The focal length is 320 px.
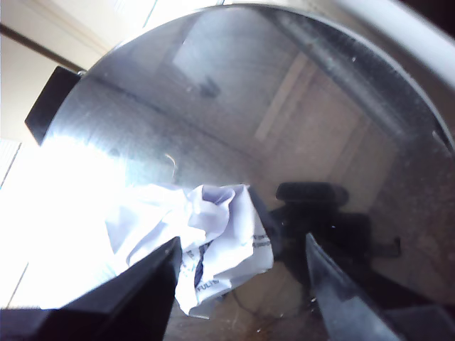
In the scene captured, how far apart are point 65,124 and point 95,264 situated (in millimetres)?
104

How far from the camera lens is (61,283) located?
228 mm

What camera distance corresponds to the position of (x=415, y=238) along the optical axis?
17.3 cm

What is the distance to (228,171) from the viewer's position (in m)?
0.202

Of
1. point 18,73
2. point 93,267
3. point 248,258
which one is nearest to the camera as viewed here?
point 248,258

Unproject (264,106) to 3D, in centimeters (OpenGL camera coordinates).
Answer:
(1.8, 4.4, -19.8)

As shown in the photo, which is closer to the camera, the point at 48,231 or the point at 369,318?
the point at 369,318

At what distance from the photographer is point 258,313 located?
0.192 metres

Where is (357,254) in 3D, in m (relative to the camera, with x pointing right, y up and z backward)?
(0.068, -0.043, -0.180)

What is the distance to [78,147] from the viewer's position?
0.232 meters

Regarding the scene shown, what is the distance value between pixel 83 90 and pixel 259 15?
0.441ft

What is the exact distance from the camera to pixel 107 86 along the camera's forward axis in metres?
0.228

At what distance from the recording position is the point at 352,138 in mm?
183

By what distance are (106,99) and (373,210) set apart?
0.621 ft

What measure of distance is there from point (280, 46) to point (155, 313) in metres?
0.163

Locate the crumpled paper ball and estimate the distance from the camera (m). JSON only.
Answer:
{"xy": [214, 235], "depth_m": 0.148}

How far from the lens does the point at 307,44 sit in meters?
0.192

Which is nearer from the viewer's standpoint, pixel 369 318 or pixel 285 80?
pixel 369 318
